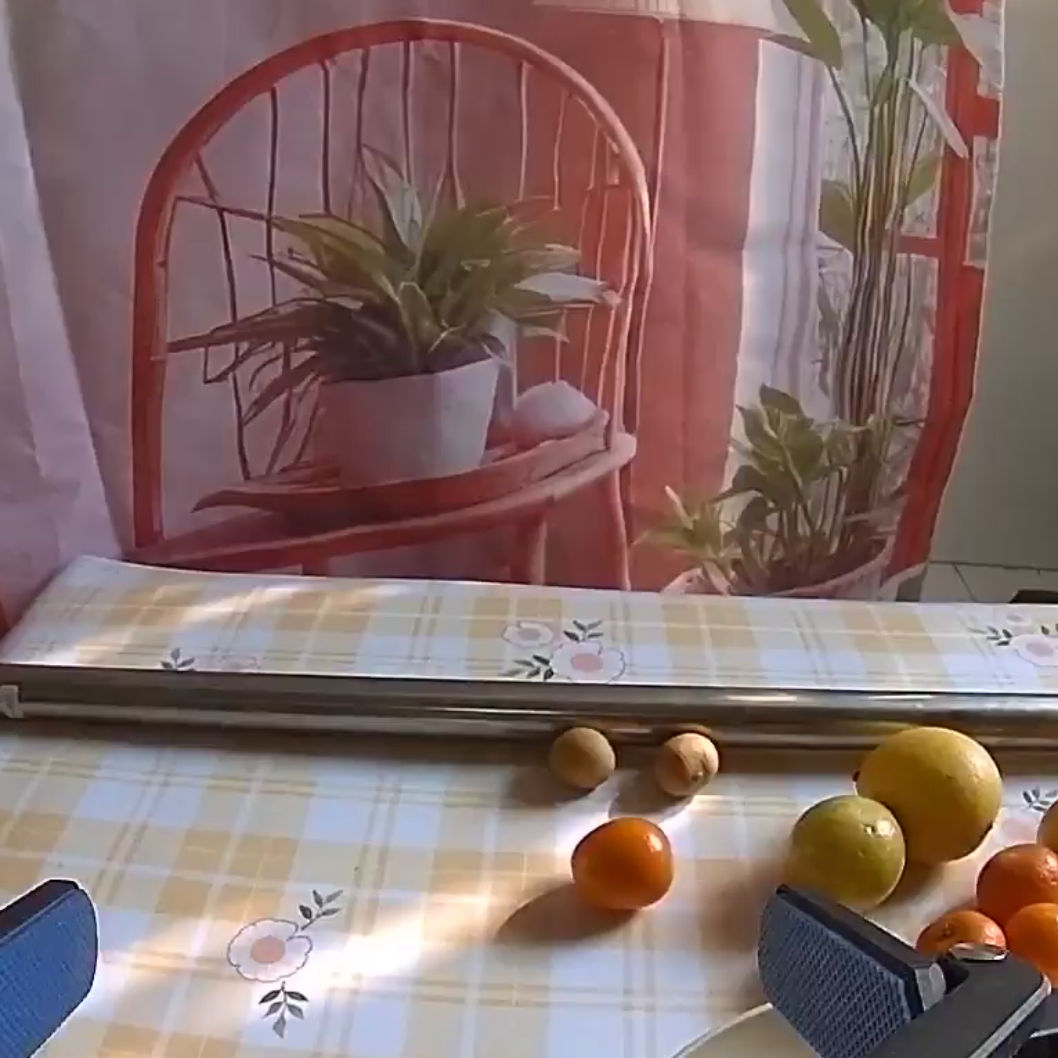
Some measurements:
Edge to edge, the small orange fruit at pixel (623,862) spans 4 cm.
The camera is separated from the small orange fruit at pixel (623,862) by 37 cm.
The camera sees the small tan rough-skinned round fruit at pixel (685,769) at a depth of 42 cm.
